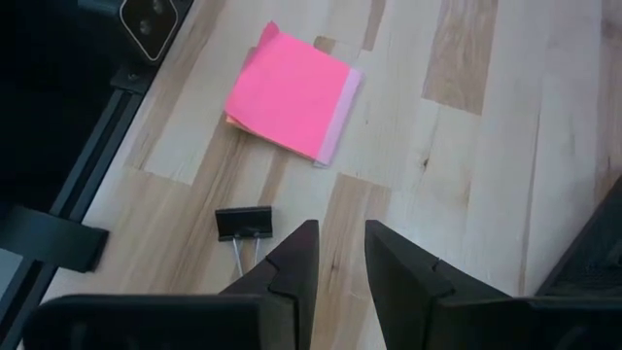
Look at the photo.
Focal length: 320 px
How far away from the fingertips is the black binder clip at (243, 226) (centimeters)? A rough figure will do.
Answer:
10 cm
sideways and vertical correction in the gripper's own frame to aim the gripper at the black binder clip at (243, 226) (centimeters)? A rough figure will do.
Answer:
left by 5 cm, then down by 4 cm
